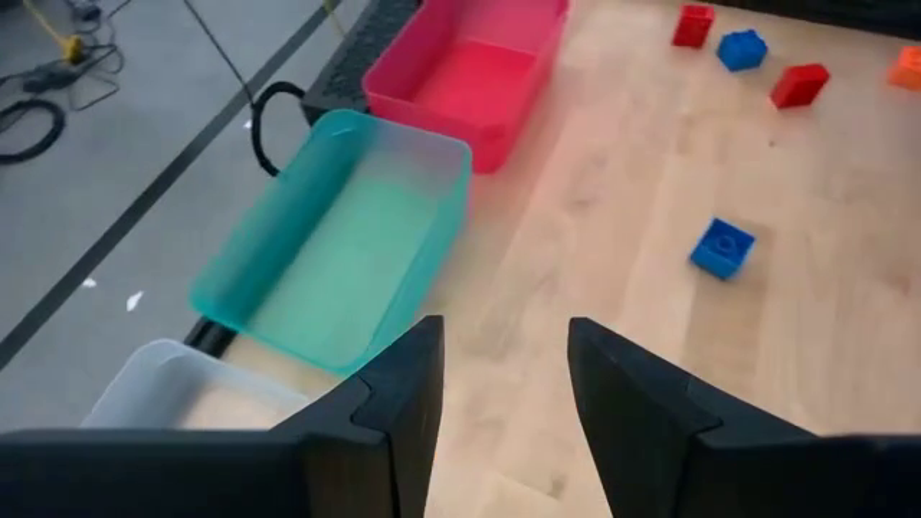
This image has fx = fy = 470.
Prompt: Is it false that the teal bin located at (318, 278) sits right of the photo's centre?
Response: yes

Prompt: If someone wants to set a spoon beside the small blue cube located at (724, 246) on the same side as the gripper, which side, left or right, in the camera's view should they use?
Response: left

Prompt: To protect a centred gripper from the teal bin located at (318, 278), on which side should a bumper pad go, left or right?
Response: left

